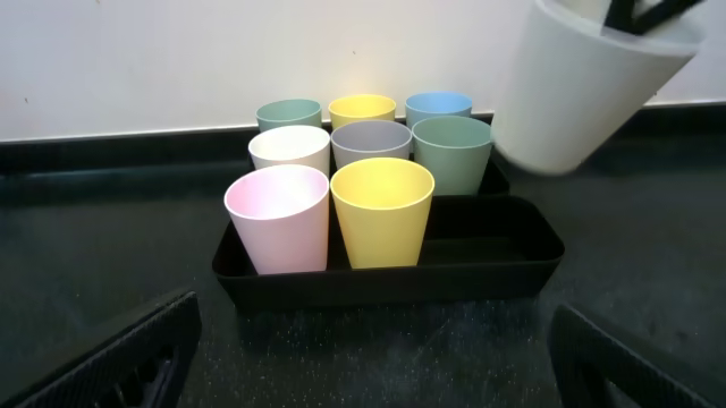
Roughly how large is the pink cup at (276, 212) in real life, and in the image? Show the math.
Physical size ≈ 8.9 cm
Endpoints: (276, 166), (276, 272)
Size in the image = 272 - 166 = 106 px
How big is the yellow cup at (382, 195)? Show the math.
Physical size ≈ 9.2 cm
Endpoints: (381, 157), (386, 266)
Size in the image = √((386 - 381)² + (266 - 157)²) = 109 px
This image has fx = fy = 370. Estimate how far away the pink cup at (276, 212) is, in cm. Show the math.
Depth = focal length × physical size / size in the image = 370 × 8.9 / 106 = 31.1 cm
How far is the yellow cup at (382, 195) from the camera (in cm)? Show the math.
Depth = focal length × physical size / size in the image = 370 × 9.2 / 109 = 31.2 cm
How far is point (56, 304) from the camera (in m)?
0.316
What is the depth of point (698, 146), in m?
0.512
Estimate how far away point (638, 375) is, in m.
0.068
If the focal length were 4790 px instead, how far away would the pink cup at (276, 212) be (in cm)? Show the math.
Depth = focal length × physical size / size in the image = 4790 × 8.9 / 106 = 402.2 cm
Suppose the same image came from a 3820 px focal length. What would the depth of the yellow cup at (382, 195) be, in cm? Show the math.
Depth = focal length × physical size / size in the image = 3820 × 9.2 / 109 = 322.4 cm
